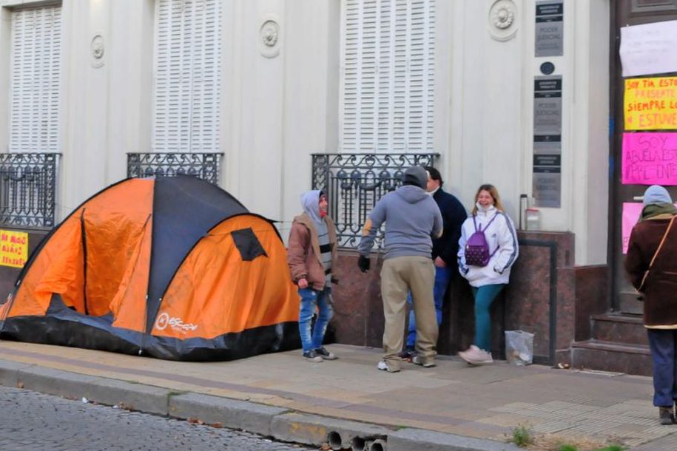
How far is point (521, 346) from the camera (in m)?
11.492
